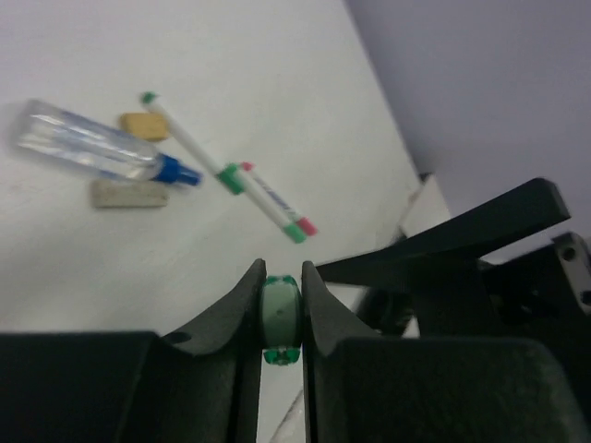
What's the range from the camera to the translucent green marker at (280, 309)?
=> The camera is 4.9 inches from the translucent green marker at (280, 309).
Which of the point at (355, 305) and the point at (35, 302) is at the front, depth-wise?
=> The point at (35, 302) is closest.
Pick the nearer of the point at (376, 228) and the point at (15, 104).
=> The point at (15, 104) is nearer the lens.
